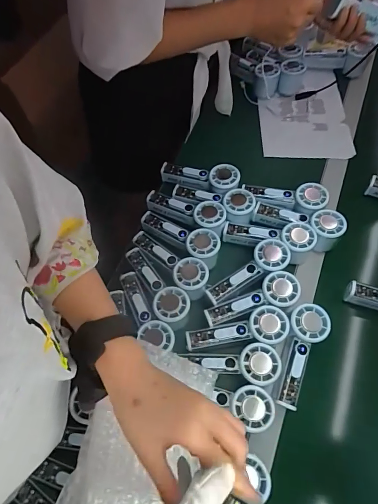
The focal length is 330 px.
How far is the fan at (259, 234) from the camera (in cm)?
58.8
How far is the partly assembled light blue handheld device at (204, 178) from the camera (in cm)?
65.1
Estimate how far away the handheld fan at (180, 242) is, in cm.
60.2
